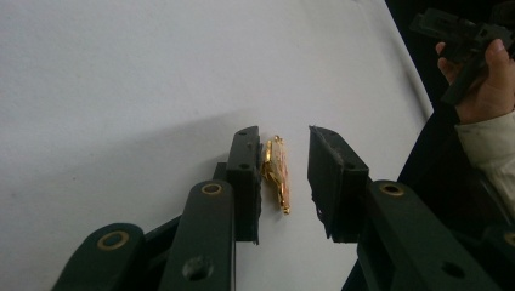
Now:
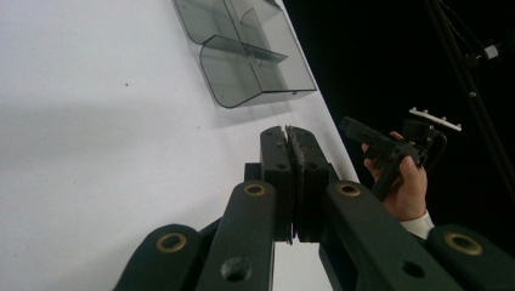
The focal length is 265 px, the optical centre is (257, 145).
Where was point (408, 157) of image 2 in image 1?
[498, 40]
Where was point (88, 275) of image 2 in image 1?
[202, 19]
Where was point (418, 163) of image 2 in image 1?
[509, 48]
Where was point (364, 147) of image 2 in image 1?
[440, 46]
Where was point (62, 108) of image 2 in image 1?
out of view
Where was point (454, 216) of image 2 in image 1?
out of view
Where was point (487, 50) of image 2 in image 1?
out of view
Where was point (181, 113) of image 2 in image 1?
out of view
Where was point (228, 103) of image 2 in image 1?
out of view
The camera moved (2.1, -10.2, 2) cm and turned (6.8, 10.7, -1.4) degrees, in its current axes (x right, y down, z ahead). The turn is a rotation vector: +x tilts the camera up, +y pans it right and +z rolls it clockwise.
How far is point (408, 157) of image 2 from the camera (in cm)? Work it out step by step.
Same point in image 1: (498, 40)
Lens distortion: small
With the camera's turn undone = (498, 40) rotated by (-6.8, -10.7, 1.4) degrees = (416, 90)
Parallax in y = 90 - 157 = -67 px
Pixels from centre = 90 - 145 = -55 px
Depth = (focal length * move down - pixels from centre * move ahead) / parallax = (265 * (-10.2) - (-55) * 2) / (-67) = (-2703 - (-110)) / (-67) = -2593 / (-67) = 38.7 cm
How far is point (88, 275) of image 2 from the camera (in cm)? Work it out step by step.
Same point in image 1: (202, 19)
Lens distortion: small
With the camera's turn undone = (202, 19) rotated by (-6.8, -10.7, 1.4) degrees = (155, 48)
Parallax in y = 48 - 275 = -227 px
Pixels from centre = 48 - 145 = -97 px
Depth = (focal length * move down - pixels from centre * move ahead) / parallax = (265 * (-10.2) - (-97) * 2) / (-227) = (-2703 - (-194)) / (-227) = -2509 / (-227) = 11.1 cm
